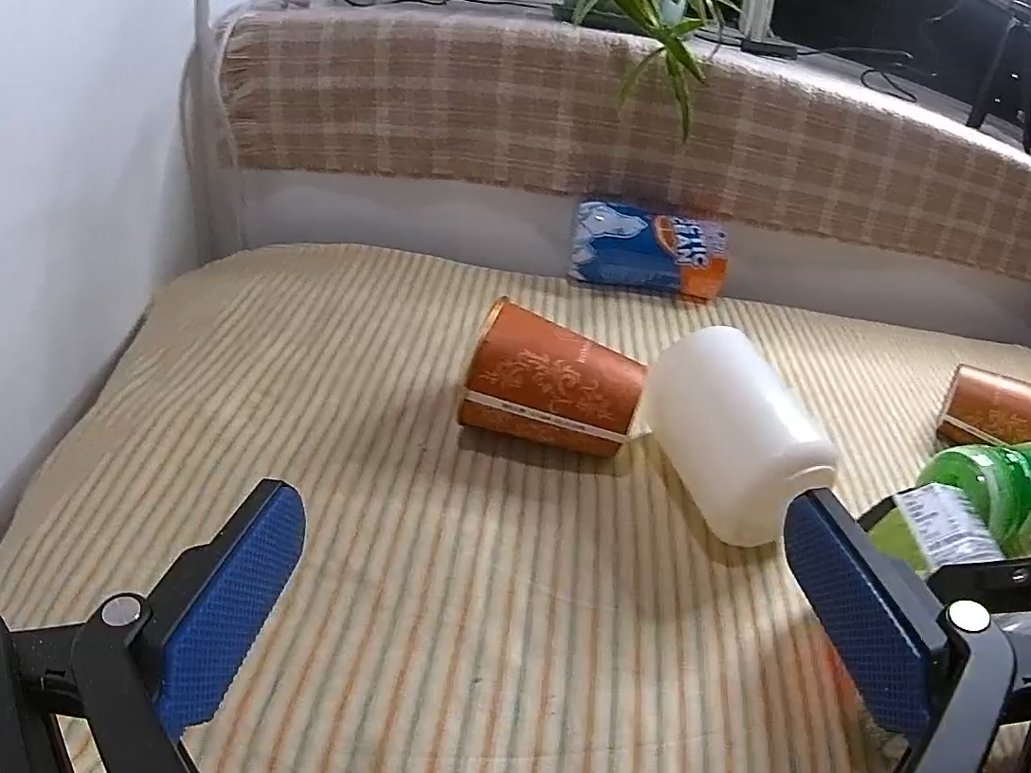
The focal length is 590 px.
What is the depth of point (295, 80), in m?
0.421
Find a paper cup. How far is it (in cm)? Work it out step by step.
Pixel: (551, 378)
Endpoints: (471, 358), (634, 412)
Apparent size = sqrt((634 - 471)^2 + (412 - 358)^2) = 172 px
Real size: about 8.3 cm
Distance = focal length * real size / apparent size = 590 * 8.3 / 172 = 28.5 cm
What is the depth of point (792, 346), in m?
0.437
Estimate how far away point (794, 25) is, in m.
1.049
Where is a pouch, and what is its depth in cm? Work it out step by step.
Pixel: (648, 250)
Endpoints: (572, 239), (727, 264)
Apparent size = sqrt((727 - 572)^2 + (264 - 239)^2) = 157 px
Real size: about 12.4 cm
Distance = focal length * real size / apparent size = 590 * 12.4 / 157 = 46.6 cm
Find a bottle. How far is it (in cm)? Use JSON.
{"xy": [1002, 484], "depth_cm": 22.7}
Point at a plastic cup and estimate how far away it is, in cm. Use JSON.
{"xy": [736, 432], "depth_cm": 25.1}
